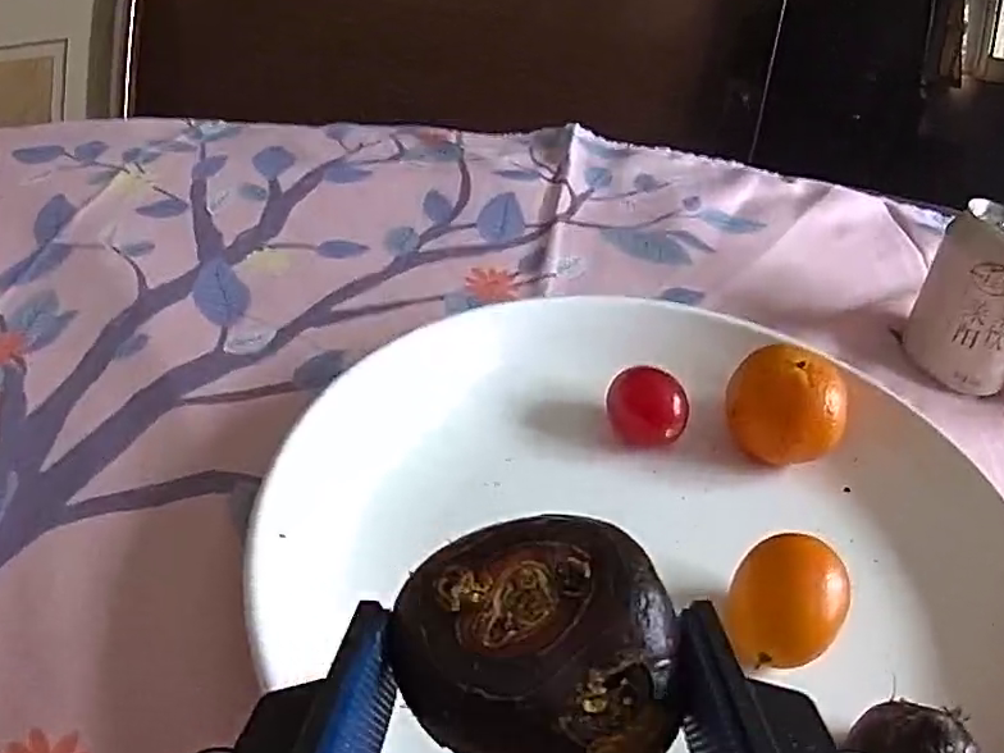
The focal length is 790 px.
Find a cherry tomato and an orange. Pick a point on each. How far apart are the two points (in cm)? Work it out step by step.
Cherry tomato: pixel (646, 404), depth ≈ 27.5 cm
Orange: pixel (788, 398), depth ≈ 26.8 cm
Difference across the image ≈ 5.0 cm
Depth difference = 27.5 - 26.8 = 0.7 cm
Distance = √(difference across the image² + depth difference²) = √(5.0² + 0.7²) = 5.0 cm
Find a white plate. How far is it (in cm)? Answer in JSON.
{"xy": [475, 421], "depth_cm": 27.3}
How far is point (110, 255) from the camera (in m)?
0.337
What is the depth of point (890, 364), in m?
0.374
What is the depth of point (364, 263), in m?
0.367
